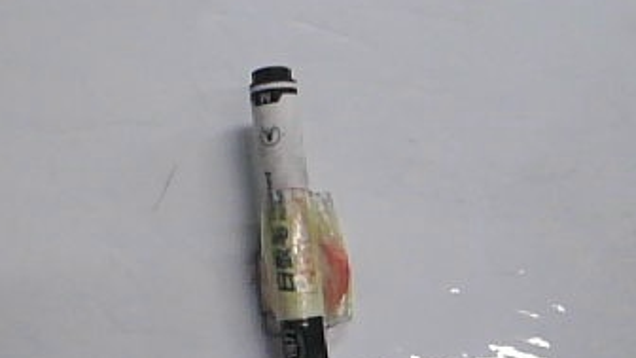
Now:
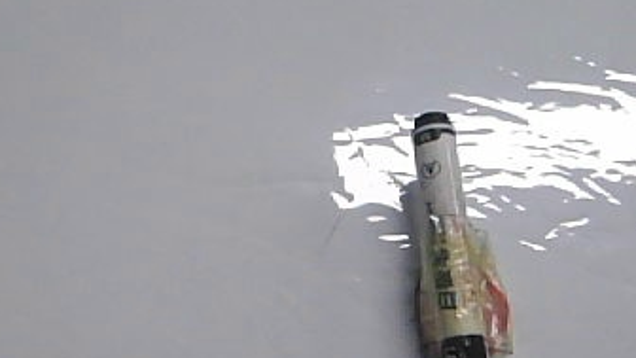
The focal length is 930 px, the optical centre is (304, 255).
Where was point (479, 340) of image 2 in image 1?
[318, 321]
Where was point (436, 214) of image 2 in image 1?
[275, 188]
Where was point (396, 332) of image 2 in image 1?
[235, 296]
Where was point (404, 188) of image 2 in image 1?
[242, 132]
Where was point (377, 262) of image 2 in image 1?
[214, 218]
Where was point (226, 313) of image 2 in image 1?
[54, 282]
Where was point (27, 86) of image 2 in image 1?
out of view
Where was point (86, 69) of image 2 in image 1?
out of view
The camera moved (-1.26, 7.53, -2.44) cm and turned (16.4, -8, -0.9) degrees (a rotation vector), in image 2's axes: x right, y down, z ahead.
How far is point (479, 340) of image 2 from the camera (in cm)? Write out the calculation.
Match in image 1: (318, 321)
Lens distortion: small
Without the rotation = (318, 321) rotated by (-16.4, 8, 0.9) degrees = (452, 606)
Shift in y = 606 - 340 = 266 px
Pixels from centre = 606 - 255 = 351 px
Depth = (focal length * move down - pixels from centre * move ahead) / shift = (930 * 7.53 - 351 * (-2.44)) / 266 = (7002.9 - (-856.44)) / 266 = 7859.34 / 266 = 29.5 cm
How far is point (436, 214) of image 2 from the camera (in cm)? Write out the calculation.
Match in image 1: (275, 188)
Lens distortion: small
Without the rotation = (275, 188) rotated by (-16.4, 8, 0.9) degrees = (406, 459)
Shift in y = 459 - 214 = 245 px
Pixels from centre = 459 - 255 = 204 px
Depth = (focal length * move down - pixels from centre * move ahead) / shift = (930 * 7.53 - 204 * (-2.44)) / 245 = (7002.9 - (-497.76)) / 245 = 7500.66 / 245 = 30.6 cm
